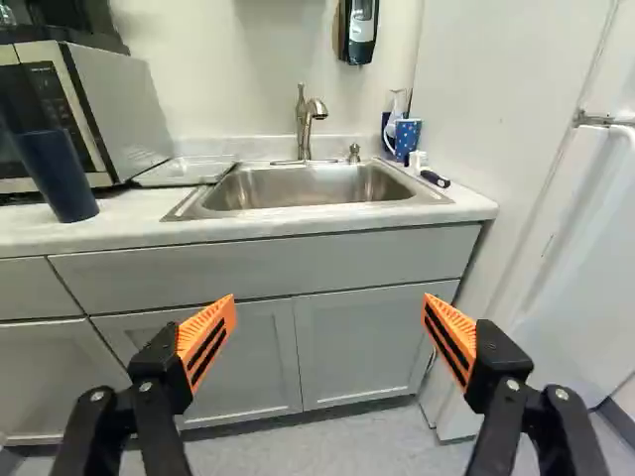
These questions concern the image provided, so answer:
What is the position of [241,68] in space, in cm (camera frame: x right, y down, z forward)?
(-30.1, -63.2, 82.2)

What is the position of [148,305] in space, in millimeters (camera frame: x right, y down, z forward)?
(-389, 125, 510)

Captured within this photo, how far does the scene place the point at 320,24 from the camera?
790 mm

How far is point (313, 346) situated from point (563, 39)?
31.65 inches

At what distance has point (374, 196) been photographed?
34.65 inches

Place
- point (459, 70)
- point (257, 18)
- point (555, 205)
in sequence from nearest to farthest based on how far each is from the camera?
point (555, 205), point (459, 70), point (257, 18)

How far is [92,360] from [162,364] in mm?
699

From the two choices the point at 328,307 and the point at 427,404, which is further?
the point at 427,404

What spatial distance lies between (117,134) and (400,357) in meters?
1.004

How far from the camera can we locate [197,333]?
133mm

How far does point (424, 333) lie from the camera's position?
71.5 centimetres

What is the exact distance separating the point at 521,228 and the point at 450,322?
47.4 cm

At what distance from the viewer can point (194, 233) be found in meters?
0.457

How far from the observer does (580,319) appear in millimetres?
468

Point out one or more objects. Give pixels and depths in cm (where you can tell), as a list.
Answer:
- sink (299, 188): 89.6 cm
- tall dark tumbler (69, 183): 43.9 cm
- clear tray (187, 171)
- counter (129, 220): 47.3 cm
- spotted blue mug (406, 137): 83.5 cm

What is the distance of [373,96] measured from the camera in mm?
919

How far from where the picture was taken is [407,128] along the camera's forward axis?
822 millimetres

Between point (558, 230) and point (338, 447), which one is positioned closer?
point (558, 230)
